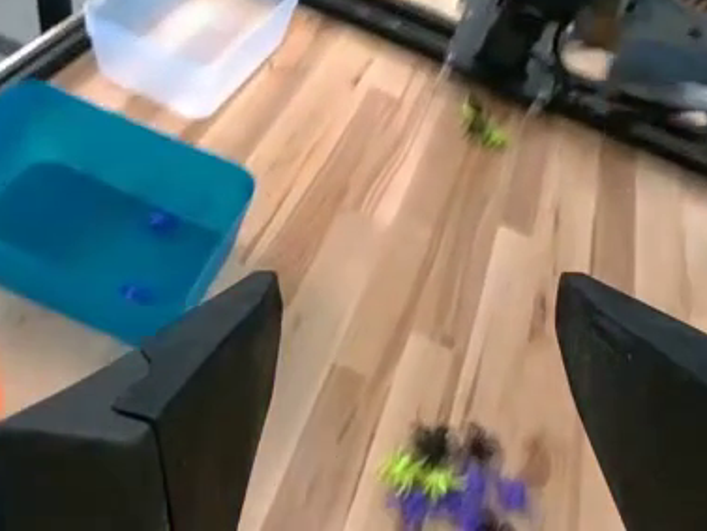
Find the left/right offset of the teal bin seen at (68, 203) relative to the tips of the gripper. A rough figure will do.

Best guess: 0.23m to the left.

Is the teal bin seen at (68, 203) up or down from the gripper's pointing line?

Shift down.

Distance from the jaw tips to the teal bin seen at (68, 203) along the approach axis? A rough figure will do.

I'd say 0.31m.

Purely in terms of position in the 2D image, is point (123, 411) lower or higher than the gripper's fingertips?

In the 2D image, point (123, 411) appears lower than the gripper's fingertips.

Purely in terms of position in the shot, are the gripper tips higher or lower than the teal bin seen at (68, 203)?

In the shot, the gripper tips appear lower than the teal bin seen at (68, 203).

